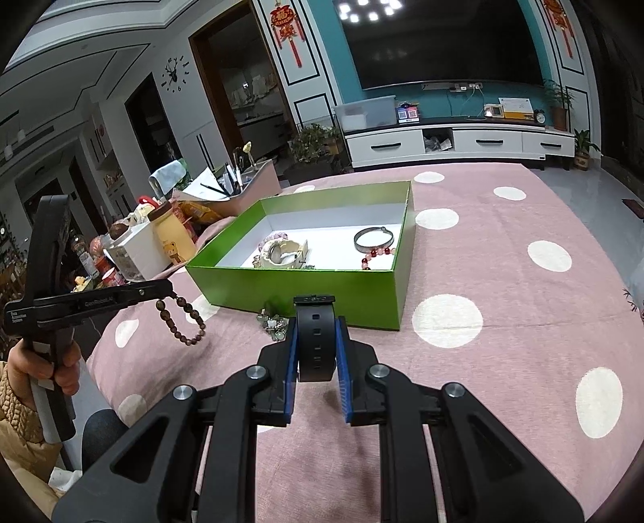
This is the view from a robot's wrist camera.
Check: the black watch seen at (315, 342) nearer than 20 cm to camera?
Yep

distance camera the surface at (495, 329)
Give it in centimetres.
Looks like 18 cm.

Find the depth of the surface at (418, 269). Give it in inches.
It's 11 in away.

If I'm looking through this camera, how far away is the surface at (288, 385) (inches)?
That's 3 in.

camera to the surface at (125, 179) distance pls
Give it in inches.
Looks like 104 in.

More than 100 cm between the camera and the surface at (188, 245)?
Nope

